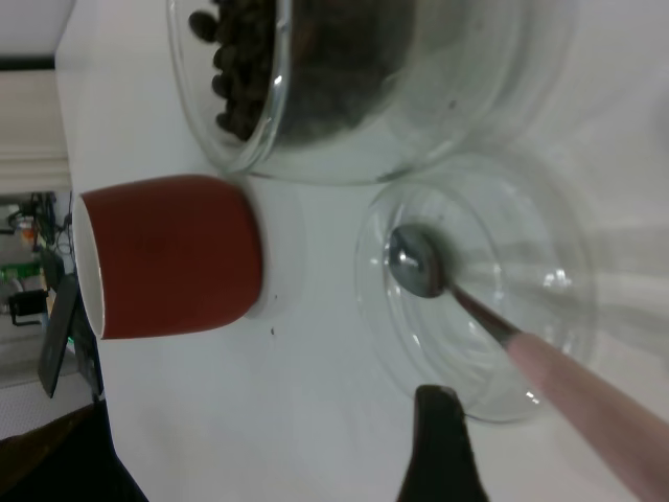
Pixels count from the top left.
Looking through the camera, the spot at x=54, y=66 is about 92 cm away.
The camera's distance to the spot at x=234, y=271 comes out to 36 cm.
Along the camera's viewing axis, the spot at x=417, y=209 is 24 cm out.
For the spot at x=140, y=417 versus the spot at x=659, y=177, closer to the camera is the spot at x=659, y=177.
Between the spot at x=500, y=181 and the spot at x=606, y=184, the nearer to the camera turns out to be the spot at x=606, y=184.
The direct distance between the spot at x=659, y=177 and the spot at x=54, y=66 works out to 93 cm.
